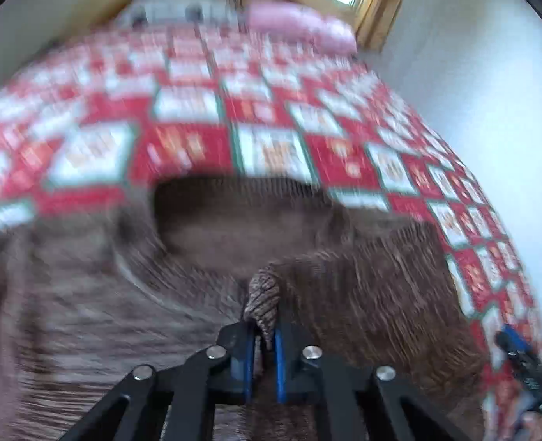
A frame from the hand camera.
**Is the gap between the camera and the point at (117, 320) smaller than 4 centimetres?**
no

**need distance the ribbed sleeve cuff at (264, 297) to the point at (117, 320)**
approximately 8.8 centimetres

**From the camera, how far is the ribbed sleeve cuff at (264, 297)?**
approximately 10.9 centimetres

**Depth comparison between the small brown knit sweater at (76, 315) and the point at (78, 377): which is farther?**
the small brown knit sweater at (76, 315)

